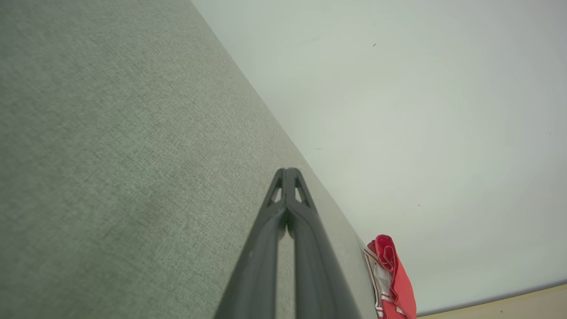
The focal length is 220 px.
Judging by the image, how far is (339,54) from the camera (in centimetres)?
43.8

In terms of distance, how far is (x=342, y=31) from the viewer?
1.380 feet

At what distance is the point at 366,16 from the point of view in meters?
0.421

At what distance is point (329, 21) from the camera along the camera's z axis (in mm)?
416
